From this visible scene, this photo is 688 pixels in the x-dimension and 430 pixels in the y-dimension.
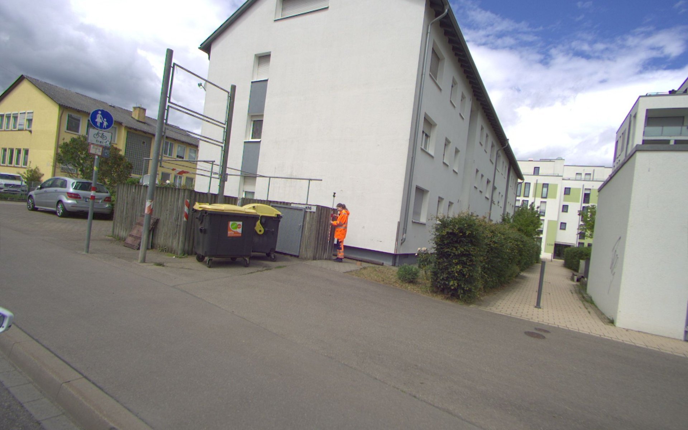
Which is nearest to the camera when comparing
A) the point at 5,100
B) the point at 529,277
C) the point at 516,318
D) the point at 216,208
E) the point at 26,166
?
the point at 516,318

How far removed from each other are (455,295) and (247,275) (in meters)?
4.57

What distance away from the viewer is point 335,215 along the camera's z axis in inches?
441

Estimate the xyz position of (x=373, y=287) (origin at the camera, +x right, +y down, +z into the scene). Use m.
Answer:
(0.63, 1.36, 7.90)

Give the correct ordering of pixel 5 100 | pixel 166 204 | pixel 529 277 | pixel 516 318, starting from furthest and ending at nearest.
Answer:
pixel 5 100 > pixel 529 277 > pixel 166 204 > pixel 516 318

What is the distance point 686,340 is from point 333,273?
24.2 feet

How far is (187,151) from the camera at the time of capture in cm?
4144

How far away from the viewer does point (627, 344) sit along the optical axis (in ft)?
20.2

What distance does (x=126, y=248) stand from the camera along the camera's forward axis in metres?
9.04

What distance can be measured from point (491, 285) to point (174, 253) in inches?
332

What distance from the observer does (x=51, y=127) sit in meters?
30.6

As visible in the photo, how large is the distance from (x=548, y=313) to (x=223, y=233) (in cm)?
748

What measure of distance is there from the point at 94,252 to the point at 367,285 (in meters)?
6.18

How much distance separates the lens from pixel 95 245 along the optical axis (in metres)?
9.00

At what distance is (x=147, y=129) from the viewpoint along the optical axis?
125ft

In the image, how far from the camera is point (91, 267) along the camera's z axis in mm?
6485

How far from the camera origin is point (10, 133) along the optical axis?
34358 millimetres

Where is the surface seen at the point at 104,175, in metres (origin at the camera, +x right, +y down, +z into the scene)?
(-12.28, -2.42, 18.02)

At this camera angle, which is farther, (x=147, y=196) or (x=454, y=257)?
(x=147, y=196)

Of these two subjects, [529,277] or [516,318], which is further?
[529,277]

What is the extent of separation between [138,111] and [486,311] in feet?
138

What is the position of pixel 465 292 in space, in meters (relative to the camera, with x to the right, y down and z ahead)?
(2.60, 1.42, 7.67)

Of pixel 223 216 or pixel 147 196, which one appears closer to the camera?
pixel 223 216
